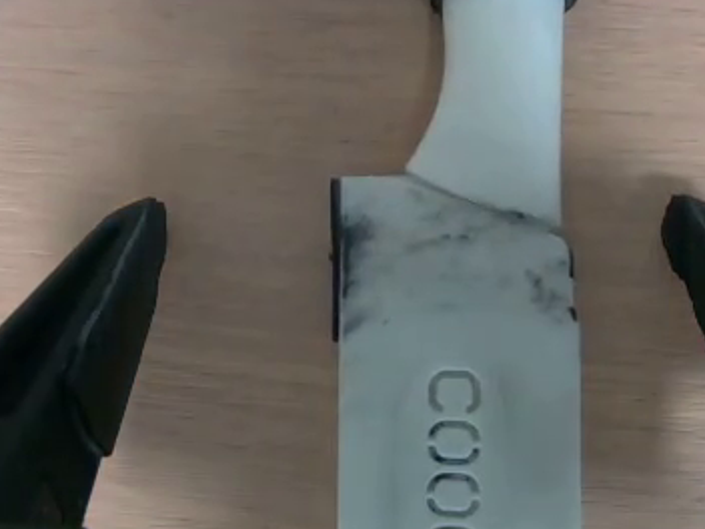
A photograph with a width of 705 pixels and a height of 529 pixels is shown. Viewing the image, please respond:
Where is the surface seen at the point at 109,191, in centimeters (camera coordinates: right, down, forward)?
(-5.6, -1.7, 15.1)

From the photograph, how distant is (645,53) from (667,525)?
10.7 cm

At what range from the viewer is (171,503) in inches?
5.92

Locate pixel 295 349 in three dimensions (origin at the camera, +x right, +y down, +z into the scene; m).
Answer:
(-0.013, 0.019, 0.148)

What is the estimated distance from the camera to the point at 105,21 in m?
0.153

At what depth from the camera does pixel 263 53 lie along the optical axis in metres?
0.151

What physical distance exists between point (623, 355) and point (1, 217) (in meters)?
0.145

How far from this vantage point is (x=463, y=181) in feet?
0.438

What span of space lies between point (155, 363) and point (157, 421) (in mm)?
13

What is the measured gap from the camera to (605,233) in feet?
0.479

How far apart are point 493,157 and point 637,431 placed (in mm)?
69

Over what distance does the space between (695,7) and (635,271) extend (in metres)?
0.064

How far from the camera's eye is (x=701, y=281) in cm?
11.3

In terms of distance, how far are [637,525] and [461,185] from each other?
0.085m

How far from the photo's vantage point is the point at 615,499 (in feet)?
0.471

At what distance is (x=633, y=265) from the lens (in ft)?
0.476

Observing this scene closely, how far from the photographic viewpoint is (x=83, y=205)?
0.497 ft

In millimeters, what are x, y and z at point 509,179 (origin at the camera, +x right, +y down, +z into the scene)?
(32, -18, 134)
